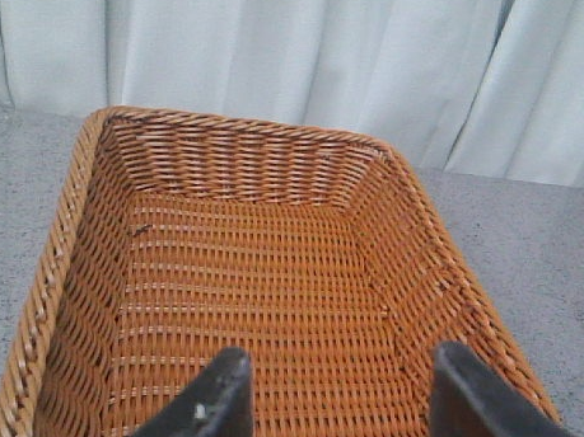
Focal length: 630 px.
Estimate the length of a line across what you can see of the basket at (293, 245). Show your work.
Real size: about 24.4 cm
Edge pixels: (26, 300), (515, 346)
Size in pixels = sqrt((515 - 26)^2 + (346 - 300)^2) = 491 px
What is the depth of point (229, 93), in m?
0.577
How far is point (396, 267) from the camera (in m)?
0.436
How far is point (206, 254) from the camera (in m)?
0.431
